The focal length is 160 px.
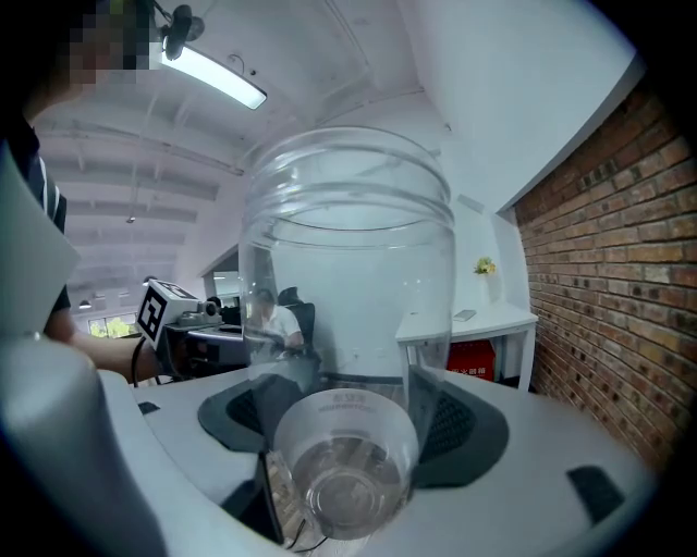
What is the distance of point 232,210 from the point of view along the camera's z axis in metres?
2.56

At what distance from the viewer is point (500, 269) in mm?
961

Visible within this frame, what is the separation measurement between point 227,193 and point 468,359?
4.34m

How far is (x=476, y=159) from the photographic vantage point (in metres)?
0.89

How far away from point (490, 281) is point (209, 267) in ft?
16.95

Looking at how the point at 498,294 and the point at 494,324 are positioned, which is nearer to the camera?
the point at 494,324

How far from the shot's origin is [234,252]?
9.606 feet

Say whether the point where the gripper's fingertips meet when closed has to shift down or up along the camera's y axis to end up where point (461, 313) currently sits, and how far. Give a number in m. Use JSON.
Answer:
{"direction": "down", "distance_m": 0.164}

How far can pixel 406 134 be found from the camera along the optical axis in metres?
1.19

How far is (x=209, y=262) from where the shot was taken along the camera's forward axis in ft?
10.44

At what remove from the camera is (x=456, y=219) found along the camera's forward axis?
1188 mm

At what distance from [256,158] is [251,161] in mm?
146

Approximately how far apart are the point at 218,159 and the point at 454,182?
3.31 m

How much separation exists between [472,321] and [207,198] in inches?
200.04

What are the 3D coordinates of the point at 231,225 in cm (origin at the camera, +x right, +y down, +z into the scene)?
(-219.2, -102.2, 259.4)

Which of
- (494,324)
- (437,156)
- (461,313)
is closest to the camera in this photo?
(494,324)

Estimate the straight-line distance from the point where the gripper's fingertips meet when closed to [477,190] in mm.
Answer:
1496

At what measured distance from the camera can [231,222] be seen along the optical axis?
2590mm

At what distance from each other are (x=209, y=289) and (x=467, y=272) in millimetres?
6256

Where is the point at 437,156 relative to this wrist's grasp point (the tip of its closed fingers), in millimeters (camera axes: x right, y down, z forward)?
(753, -1111, 993)

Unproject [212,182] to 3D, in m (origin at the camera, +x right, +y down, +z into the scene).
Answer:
(-2.938, -2.124, 2.618)

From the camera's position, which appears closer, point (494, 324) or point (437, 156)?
point (494, 324)

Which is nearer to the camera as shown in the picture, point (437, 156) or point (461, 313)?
point (461, 313)

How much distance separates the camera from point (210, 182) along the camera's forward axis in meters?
2.58

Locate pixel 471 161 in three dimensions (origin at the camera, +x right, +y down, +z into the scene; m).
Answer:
(0.961, -0.942, 0.951)

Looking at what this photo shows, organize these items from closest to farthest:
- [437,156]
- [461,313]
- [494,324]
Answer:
1. [494,324]
2. [461,313]
3. [437,156]
